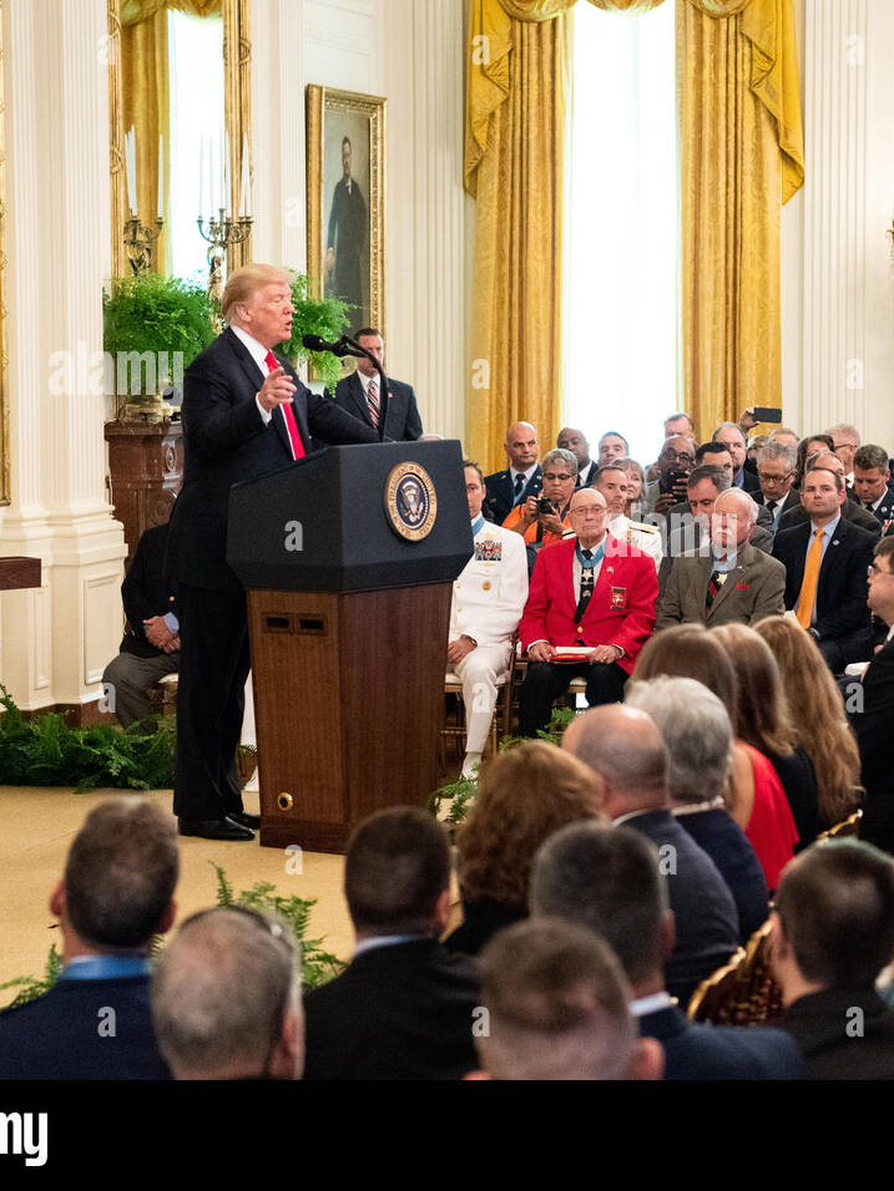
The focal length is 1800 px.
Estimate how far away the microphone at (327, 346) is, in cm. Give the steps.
Edge pixels: (302, 343), (350, 347)
True span across the view ≈ 14.6 cm
Apparent span = √((350 - 302)² + (347 - 343)²) = 48 px
Distance from the camera = focal length · true span / apparent span = 1800 · 14.6 / 48 = 547.5 cm
